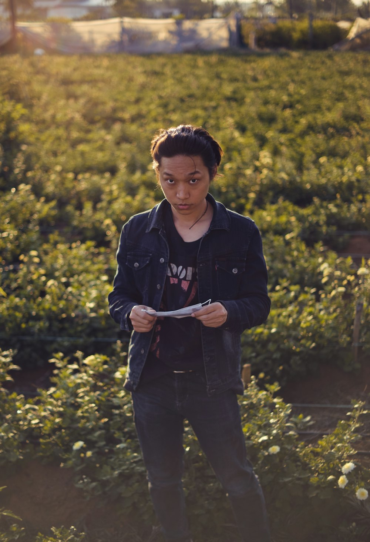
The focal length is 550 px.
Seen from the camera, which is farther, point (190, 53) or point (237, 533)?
point (190, 53)

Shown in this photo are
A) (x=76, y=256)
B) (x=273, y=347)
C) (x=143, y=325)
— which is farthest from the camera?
(x=76, y=256)

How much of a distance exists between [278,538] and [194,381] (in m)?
1.05

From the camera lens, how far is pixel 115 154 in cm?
831

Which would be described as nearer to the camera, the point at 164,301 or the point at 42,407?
the point at 164,301

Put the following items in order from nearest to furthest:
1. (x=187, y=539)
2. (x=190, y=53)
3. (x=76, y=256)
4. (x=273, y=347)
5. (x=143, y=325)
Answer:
(x=143, y=325), (x=187, y=539), (x=273, y=347), (x=76, y=256), (x=190, y=53)

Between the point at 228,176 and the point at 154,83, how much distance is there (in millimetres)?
8298

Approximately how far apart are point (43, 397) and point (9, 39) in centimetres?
2233

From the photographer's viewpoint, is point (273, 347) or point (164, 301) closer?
point (164, 301)

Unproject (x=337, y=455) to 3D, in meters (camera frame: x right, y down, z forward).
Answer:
(0.72, 0.87, 2.58)

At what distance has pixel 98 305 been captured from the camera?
436 cm

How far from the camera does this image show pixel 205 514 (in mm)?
2652

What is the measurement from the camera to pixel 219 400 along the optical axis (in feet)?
6.72

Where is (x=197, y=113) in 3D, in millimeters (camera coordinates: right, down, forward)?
(251, -3090, 10734)

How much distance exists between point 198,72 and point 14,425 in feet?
45.9

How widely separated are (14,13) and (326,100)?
16286 millimetres

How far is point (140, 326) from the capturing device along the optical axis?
1.90 metres

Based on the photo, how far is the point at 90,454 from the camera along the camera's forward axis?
2.87m

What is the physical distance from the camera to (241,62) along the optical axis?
1764 cm

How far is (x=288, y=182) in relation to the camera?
668cm

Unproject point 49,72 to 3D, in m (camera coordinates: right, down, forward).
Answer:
(-4.15, -6.07, 16.69)

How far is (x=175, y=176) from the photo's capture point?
1.87m

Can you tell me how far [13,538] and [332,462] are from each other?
1.54 metres
